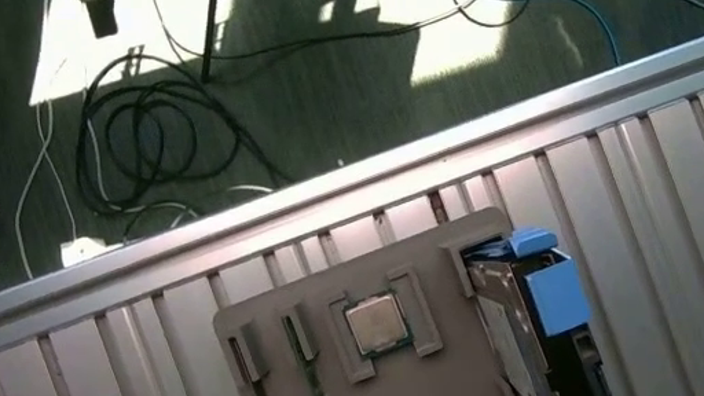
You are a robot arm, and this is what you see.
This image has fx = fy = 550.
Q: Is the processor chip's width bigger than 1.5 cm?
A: Yes.
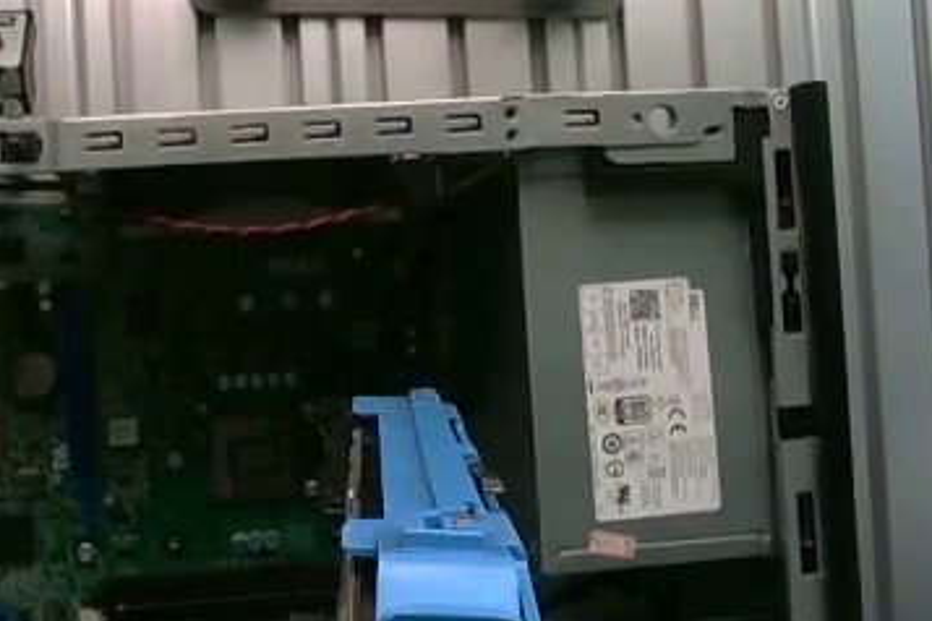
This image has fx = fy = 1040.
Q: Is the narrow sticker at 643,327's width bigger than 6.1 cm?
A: No.
